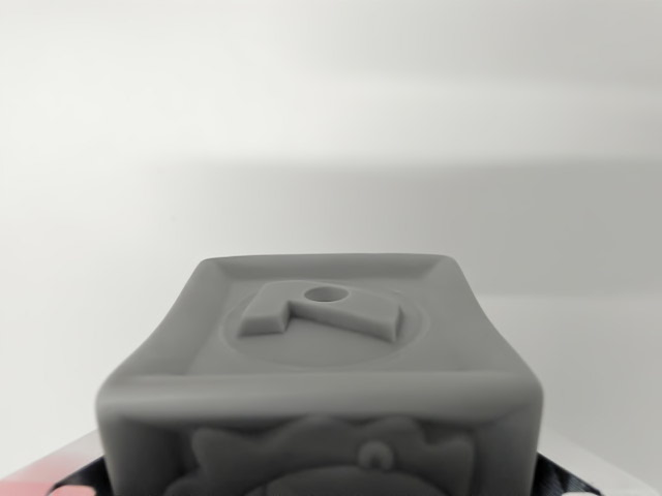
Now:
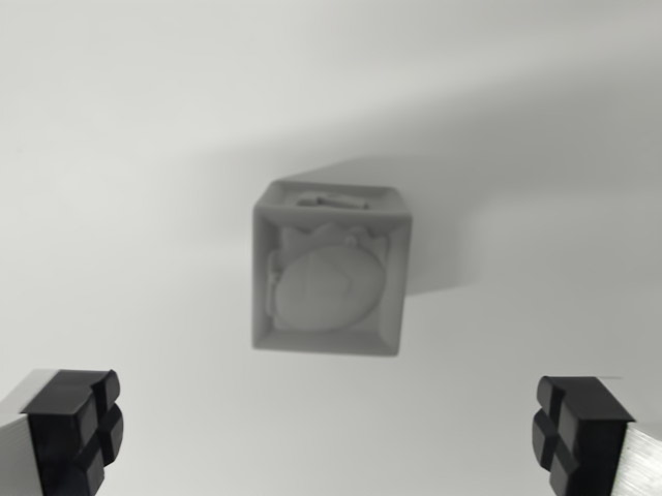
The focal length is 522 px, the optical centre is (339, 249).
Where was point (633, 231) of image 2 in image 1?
out of view
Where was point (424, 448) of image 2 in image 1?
out of view
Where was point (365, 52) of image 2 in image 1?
[528, 227]
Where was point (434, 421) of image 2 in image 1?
out of view
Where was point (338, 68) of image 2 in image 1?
[499, 234]
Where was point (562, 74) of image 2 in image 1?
out of view
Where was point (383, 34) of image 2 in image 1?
[550, 217]
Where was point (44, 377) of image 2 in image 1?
out of view
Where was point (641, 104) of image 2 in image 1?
out of view
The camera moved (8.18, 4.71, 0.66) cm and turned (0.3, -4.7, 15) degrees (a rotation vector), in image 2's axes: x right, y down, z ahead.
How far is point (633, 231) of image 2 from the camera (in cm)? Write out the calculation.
Match in image 1: out of view, so can't triangulate
Depth ≈ 23.0 cm
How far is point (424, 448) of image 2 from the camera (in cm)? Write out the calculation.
Match in image 1: out of view, so can't triangulate
Depth ≈ 26.2 cm
